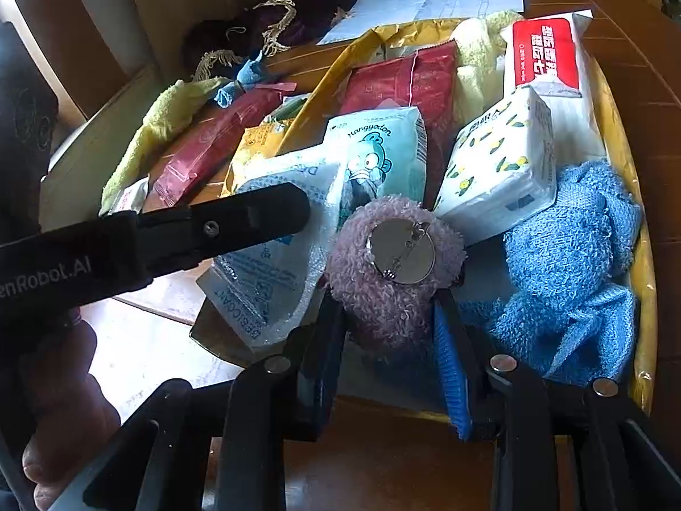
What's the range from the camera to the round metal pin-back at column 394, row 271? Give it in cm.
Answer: 10.9 cm
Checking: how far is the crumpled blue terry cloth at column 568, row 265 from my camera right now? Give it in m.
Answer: 0.112 m
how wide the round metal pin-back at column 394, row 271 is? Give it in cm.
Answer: 2.2 cm
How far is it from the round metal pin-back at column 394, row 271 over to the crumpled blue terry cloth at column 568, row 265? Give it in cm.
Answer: 6.3 cm
